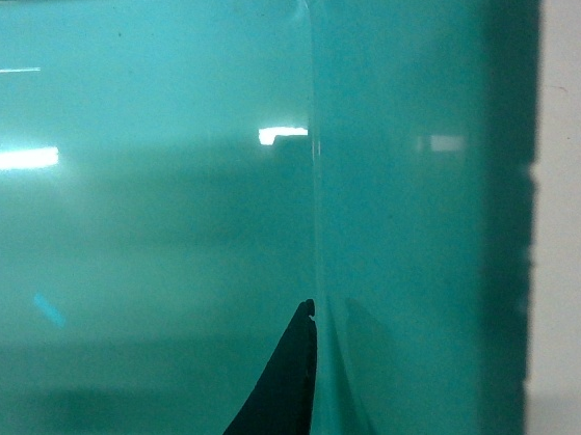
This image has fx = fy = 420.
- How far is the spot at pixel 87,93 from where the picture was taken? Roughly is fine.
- About 5 inches.
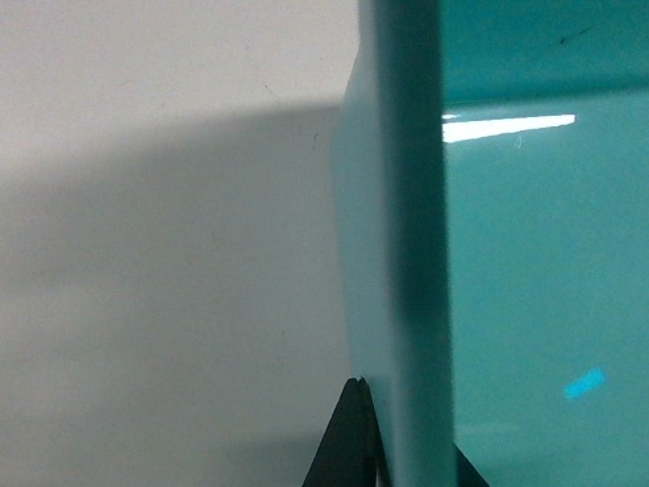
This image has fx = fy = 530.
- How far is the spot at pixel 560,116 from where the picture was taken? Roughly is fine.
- About 5 inches.
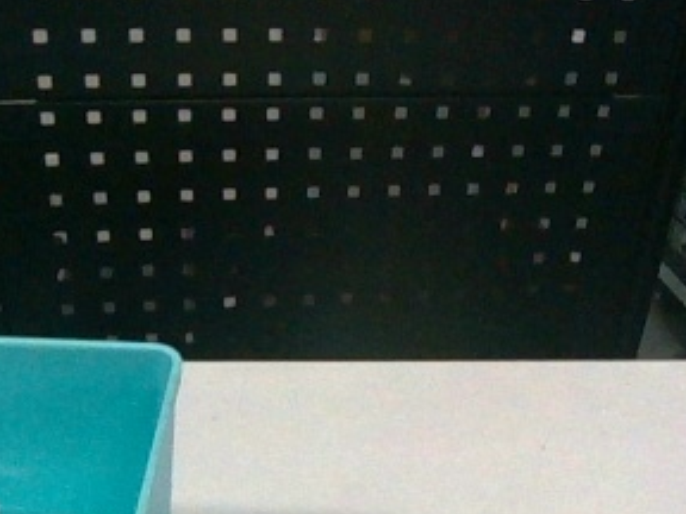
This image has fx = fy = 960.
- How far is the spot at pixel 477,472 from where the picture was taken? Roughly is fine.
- About 20 inches.
